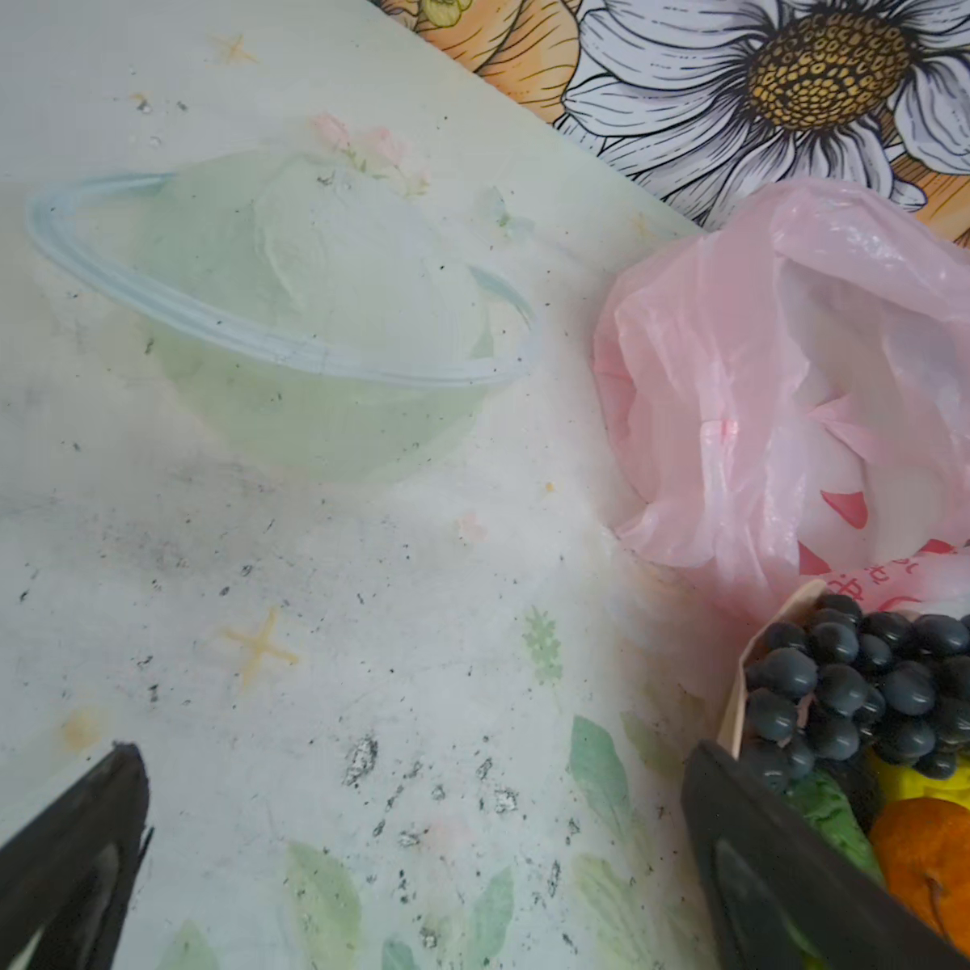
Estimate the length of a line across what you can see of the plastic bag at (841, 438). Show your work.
True span: about 26.4 cm
Endpoints: (754, 617), (939, 239)
Apparent span = sqrt((939 - 754)^2 + (617 - 239)^2) = 421 px
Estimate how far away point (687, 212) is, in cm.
50.3
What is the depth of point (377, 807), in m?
0.218
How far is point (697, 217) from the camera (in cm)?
50.8
